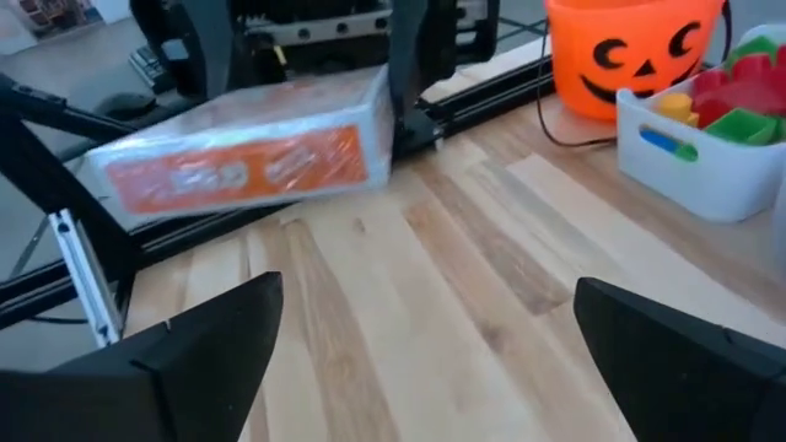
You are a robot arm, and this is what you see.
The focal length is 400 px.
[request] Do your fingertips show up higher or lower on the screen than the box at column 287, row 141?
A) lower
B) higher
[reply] A
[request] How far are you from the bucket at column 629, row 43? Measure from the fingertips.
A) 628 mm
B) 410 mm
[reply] B
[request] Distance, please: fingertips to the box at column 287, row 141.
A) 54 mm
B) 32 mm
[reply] A
